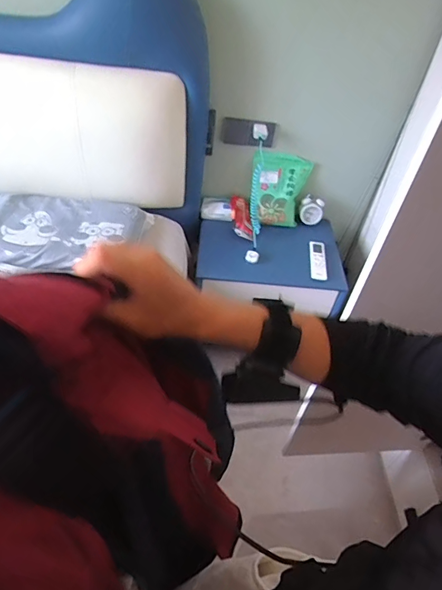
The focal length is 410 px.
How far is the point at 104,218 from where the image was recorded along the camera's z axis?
1.368 m

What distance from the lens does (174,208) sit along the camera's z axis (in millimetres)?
1534

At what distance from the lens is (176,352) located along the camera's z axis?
435 mm

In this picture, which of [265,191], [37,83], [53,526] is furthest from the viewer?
[265,191]

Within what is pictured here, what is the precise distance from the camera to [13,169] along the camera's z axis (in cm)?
146.2

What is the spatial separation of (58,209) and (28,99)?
35.2 cm

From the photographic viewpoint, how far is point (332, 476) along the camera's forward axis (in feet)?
4.742

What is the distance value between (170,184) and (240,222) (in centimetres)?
28.7

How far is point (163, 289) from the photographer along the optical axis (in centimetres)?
32.4

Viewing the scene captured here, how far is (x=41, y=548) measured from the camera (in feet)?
1.048

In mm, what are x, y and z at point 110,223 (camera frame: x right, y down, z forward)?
(-352, -228, 1310)

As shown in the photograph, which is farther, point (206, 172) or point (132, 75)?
point (206, 172)

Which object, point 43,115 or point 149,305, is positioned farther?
point 43,115

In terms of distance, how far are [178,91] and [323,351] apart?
1101 millimetres

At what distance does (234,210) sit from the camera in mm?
1578

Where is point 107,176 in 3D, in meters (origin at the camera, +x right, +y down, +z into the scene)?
(-0.401, -0.418, 1.448)

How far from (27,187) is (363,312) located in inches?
49.07

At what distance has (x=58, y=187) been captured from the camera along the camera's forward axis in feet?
4.881

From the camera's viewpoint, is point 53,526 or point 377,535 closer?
point 53,526

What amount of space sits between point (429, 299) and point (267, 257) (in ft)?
2.141

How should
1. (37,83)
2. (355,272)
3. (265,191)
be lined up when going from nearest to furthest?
1. (37,83)
2. (265,191)
3. (355,272)

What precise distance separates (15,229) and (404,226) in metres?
1.100

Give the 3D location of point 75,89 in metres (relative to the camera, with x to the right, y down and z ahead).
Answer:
(-0.450, -0.632, 1.268)
